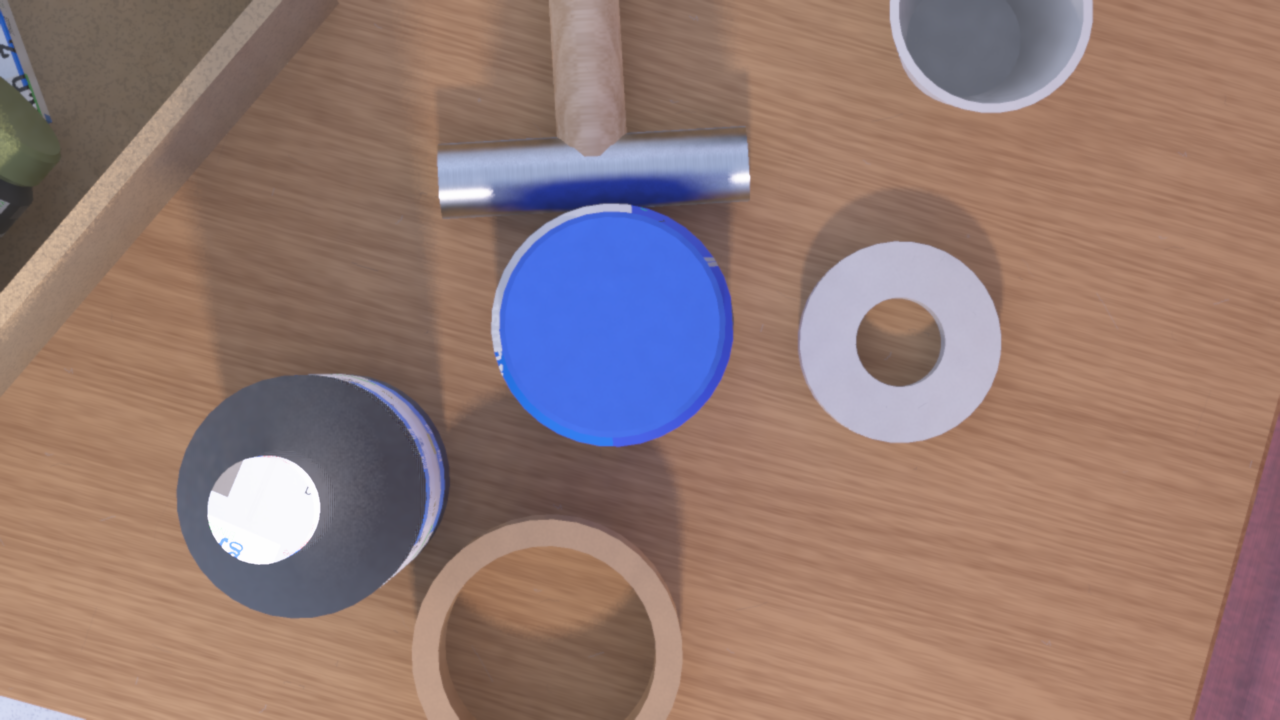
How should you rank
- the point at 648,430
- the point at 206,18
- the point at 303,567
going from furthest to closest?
the point at 206,18 > the point at 648,430 > the point at 303,567

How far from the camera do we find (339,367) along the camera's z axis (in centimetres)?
136.2

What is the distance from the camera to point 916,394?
4.404 ft

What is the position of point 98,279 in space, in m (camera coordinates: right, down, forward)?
(-0.195, -0.029, 1.354)

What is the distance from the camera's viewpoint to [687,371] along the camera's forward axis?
49.69 inches

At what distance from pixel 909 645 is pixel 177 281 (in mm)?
295

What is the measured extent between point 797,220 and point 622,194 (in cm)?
6.8

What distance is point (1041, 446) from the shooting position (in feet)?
4.467

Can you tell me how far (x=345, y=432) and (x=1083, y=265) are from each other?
33.3cm

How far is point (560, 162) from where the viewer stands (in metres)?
1.335

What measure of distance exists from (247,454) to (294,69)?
0.268m

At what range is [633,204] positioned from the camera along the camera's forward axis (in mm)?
1344

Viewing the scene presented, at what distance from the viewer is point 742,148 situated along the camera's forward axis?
1.336 metres

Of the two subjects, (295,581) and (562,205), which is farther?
(562,205)

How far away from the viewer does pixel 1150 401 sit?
1361mm

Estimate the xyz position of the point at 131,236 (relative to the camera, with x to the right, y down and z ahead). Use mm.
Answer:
(-182, -44, 1346)
